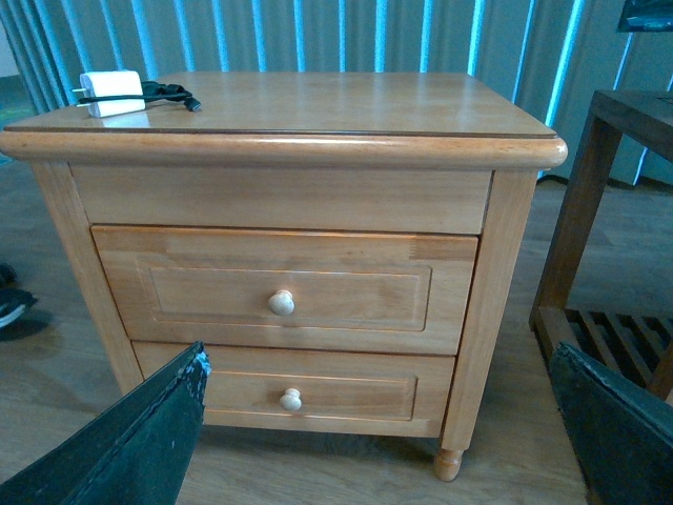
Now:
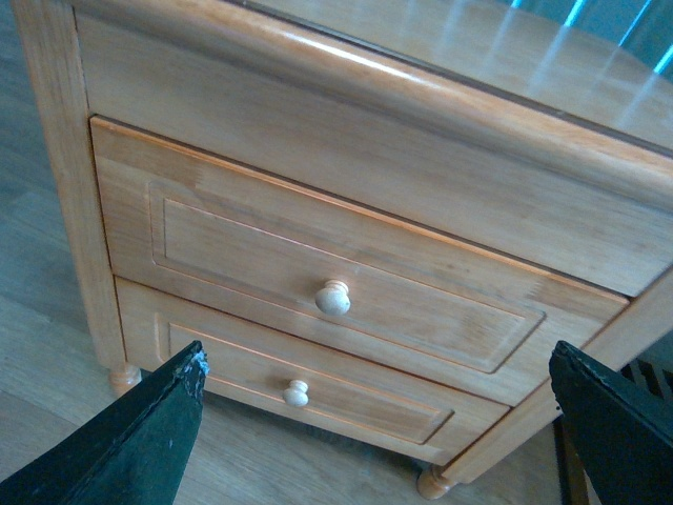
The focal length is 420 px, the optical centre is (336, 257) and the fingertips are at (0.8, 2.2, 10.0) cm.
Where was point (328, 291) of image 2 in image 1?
[274, 297]
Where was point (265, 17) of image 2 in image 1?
[174, 134]
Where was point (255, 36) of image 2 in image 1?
[169, 146]
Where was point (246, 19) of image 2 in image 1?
[163, 138]
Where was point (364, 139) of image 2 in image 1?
[257, 185]
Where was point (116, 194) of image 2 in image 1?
[118, 274]
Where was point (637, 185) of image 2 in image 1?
[421, 158]
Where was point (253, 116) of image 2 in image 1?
[188, 193]
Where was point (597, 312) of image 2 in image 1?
[463, 254]
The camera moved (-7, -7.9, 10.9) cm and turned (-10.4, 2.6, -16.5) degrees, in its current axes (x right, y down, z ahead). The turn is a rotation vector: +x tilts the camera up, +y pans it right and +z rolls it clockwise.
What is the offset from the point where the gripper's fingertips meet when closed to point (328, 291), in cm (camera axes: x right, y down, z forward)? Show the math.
In image 1: (274, 297)
Lens distortion: small
Without the rotation = (274, 297) rotated by (10.4, -2.6, 16.5) degrees = (256, 199)
Disparity in y = 199 - 291 = -92 px
Pixels from centre = 199 - 257 = -58 px
Depth = (focal length * move down - pixels from centre * move ahead) / disparity = (420 * (-7.9) - (-58) * 10.9) / (-92) = (-3318 - (-632.2)) / (-92) = -2685.8 / (-92) = 29.2 cm
Right of the camera = (x - centre x) * depth / focal length = (328 - 336) * 29.2 / 420 = -0.6 cm
Down from the camera = (y - centre y) * depth / focal length = (291 - 257) * 29.2 / 420 = 2.4 cm
From the fingertips = (right, down, depth) - fingertips = (-0.6, 2.4, 29.2) - (0.8, 2.2, 10.0) = (-1.4, 0.2, 19.2) cm
Would closing now pinch that exact spot? no
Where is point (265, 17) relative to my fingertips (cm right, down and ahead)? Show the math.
In image 1: (174, 134)
Lens distortion: small
Without the rotation = (174, 134) rotated by (10.4, -2.6, 16.5) degrees = (195, -6)
Disparity in x = 195 - 265 = -70 px
Pixels from centre = 195 - 336 = -141 px
Depth = (focal length * move right - pixels from centre * move ahead) / disparity = (420 * (-7) - (-141) * 10.9) / (-70) = (-2940 - (-1536.9)) / (-70) = -1403.1 / (-70) = 20.0 cm
Right of the camera ≈ -3.4 cm
Down from the camera ≈ -11.6 cm
From the fingertips = (right, down, depth) - fingertips = (-3.4, -11.6, 20.0) - (0.8, 2.2, 10.0) = (-4.2, -13.8, 10.0) cm
Would closing now pinch that exact spot? no
